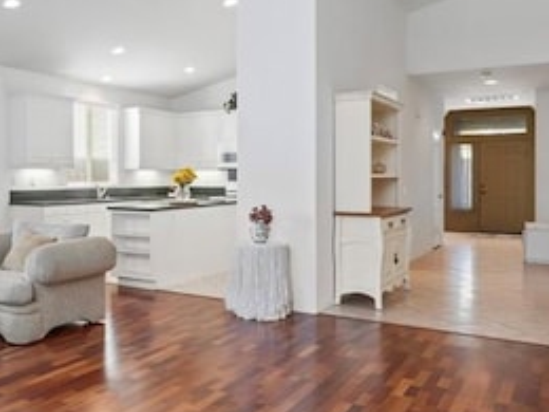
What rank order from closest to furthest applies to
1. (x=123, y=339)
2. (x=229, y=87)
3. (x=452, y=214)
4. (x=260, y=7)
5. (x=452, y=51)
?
(x=123, y=339) < (x=260, y=7) < (x=452, y=51) < (x=229, y=87) < (x=452, y=214)

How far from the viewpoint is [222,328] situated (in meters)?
4.89

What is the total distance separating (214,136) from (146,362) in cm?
590

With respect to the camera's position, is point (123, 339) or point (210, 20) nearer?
point (123, 339)

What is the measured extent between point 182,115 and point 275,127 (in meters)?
4.50

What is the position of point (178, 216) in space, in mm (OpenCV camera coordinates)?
(-1116, 115, 6813)

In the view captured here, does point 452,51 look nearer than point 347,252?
No

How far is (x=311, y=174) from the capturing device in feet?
17.8

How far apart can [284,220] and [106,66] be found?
393 centimetres

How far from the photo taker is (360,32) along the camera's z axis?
6482 millimetres

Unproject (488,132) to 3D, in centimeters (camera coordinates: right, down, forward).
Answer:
(433, -158, 1361)

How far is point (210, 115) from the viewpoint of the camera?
9.48 metres

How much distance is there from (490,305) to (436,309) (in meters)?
0.59

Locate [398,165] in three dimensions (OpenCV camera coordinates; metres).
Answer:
(1.31, -0.46, 7.08)

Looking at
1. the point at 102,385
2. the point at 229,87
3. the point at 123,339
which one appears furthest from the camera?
the point at 229,87

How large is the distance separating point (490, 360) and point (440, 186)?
25.6 feet

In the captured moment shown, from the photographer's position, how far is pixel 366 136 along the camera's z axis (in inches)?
227

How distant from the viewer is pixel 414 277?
7595 mm

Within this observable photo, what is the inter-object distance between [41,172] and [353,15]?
4.46 metres

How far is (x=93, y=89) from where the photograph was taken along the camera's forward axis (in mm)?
8604

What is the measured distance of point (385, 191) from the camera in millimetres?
7036

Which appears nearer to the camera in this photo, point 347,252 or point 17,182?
point 347,252

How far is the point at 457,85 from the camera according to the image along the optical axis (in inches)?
381
